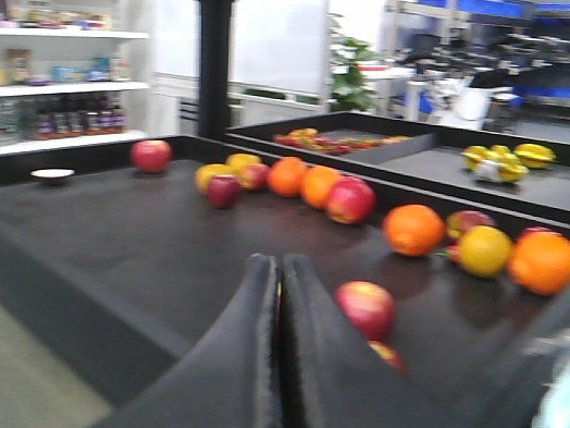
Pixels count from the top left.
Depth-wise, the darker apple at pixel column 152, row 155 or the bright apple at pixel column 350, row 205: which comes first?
The bright apple.
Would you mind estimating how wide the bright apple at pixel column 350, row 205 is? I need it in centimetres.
9.2 centimetres.
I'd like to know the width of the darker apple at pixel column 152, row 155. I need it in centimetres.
10.7 centimetres.
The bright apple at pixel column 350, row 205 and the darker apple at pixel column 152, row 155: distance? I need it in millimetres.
571 millimetres.
